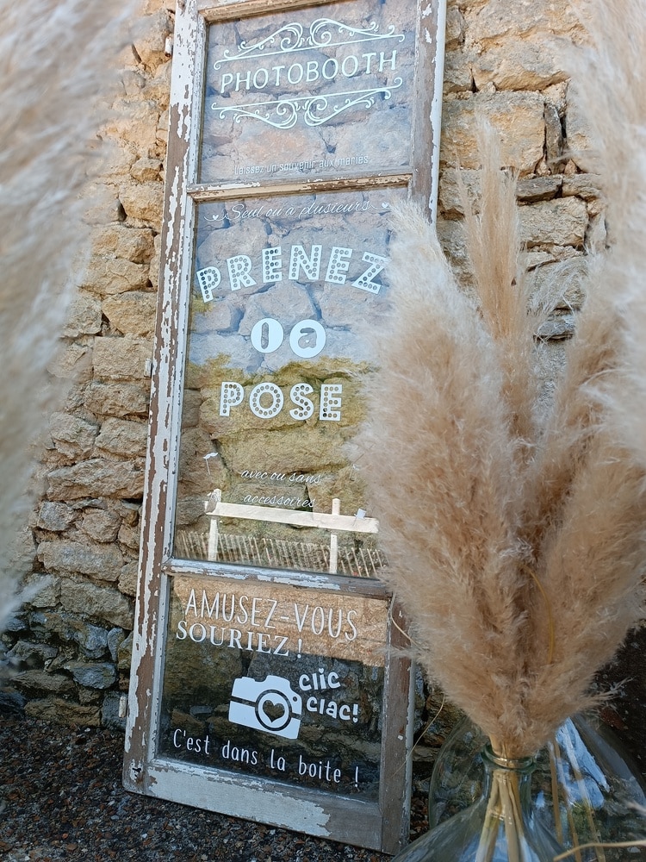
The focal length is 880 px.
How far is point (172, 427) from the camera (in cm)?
184.4
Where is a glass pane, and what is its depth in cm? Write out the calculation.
Position in the image: (282, 381)
Endpoints: (264, 564), (299, 195)
Apparent size = √((299 − 264)² + (564 − 195)²) = 371 px
Physical size ≈ 76.1 cm
Depth = focal length × physical size ÷ apparent size = 880 × 76.1 ÷ 371 = 180.5 cm
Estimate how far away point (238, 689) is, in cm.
178.1
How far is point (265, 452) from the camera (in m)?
1.826
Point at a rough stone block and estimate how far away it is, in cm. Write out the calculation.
Position in the image: (504, 120)
Endpoints: (442, 132), (544, 126)
Apparent size = √((544 − 442)² + (132 − 126)²) = 102 px
Physical size ≈ 20.8 cm
Depth = focal length × physical size ÷ apparent size = 880 × 20.8 ÷ 102 = 179.5 cm
